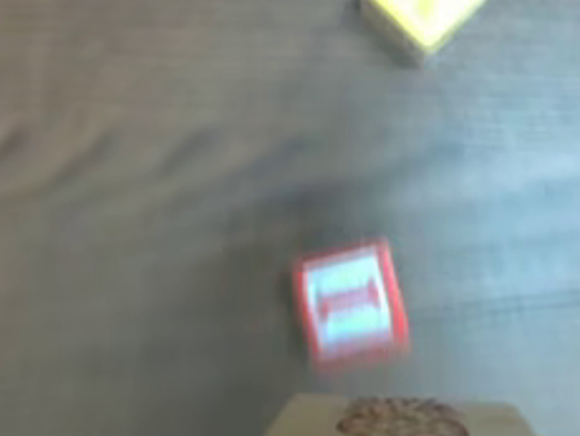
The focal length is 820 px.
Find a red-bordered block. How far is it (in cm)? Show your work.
Pixel: (346, 291)
Edges: (338, 253), (362, 356)
Apparent size = √((362 - 338)² + (356 - 253)²) = 106 px
Actual size ≈ 3.2 cm
Distance = focal length · actual size / apparent size = 820 · 3.2 / 106 = 24.8 cm
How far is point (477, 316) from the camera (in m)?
0.28
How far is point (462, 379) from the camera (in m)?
0.28
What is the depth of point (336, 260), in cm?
24.5
